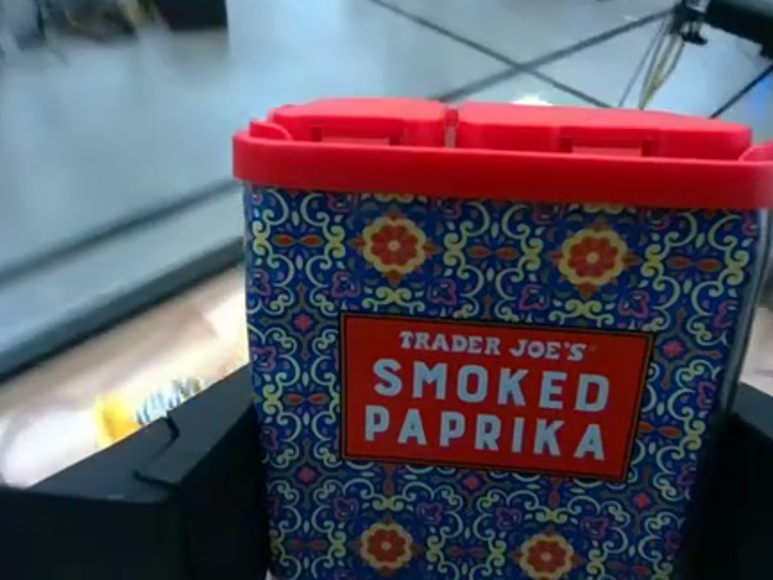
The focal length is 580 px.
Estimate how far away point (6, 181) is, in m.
1.902
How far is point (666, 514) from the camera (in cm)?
7.3
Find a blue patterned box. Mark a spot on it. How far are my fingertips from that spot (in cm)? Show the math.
Where the fingertips would meet: at (468, 364), depth ≈ 11.0 cm
Blue patterned box: at (439, 480), depth ≈ 7.4 cm
Ahead = object depth − fingertip depth = 7.4 − 11.0 = -3.6 cm
Right of the fingertips ≈ -0.7 cm
Down from the fingertips ≈ 0.9 cm
Straight-line distance = √(ahead² + right² + down²) = √((-3.6)² + (-0.7)² + 0.9²) = 3.8 cm
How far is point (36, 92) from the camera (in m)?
2.333
